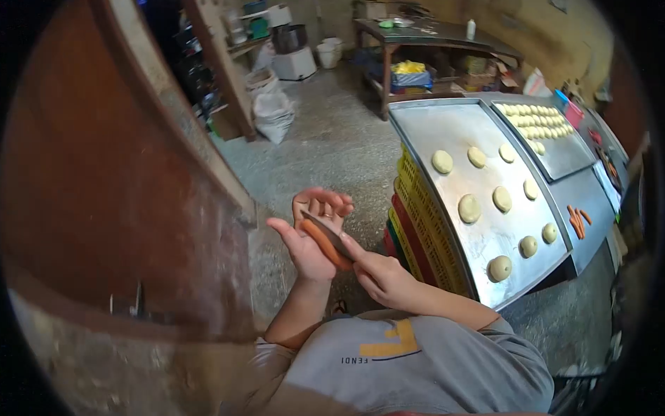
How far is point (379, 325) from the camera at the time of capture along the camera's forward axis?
0.266 metres

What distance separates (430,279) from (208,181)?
3.840ft

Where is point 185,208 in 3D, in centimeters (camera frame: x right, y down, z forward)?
(-67.3, 0.5, 82.6)

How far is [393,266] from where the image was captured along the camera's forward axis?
0.857 ft

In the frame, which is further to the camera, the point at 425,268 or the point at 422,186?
the point at 425,268

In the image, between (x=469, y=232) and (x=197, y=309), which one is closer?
(x=469, y=232)

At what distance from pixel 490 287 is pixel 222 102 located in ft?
8.500

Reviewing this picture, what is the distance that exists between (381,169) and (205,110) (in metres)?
2.124

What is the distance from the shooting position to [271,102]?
1.970 metres

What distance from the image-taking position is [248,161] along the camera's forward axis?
200.1 centimetres

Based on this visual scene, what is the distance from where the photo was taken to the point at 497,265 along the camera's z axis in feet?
1.205

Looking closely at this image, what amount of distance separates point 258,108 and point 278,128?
0.989 ft

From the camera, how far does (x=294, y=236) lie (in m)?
0.245

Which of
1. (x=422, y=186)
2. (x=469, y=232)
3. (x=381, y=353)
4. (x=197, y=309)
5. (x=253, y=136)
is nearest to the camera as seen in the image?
(x=381, y=353)

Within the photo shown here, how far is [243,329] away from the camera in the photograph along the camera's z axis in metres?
1.038

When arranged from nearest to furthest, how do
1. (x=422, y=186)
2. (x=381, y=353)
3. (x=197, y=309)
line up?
(x=381, y=353)
(x=422, y=186)
(x=197, y=309)

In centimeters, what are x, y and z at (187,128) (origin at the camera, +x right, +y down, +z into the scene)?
(-74.8, -41.0, 88.0)

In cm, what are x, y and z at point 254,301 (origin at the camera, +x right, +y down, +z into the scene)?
(-54.2, 65.8, 134.5)

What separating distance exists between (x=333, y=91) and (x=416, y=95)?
972 mm

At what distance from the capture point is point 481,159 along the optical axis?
1.773 feet

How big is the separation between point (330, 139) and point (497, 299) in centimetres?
186.3

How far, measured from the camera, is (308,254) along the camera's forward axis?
25.4cm
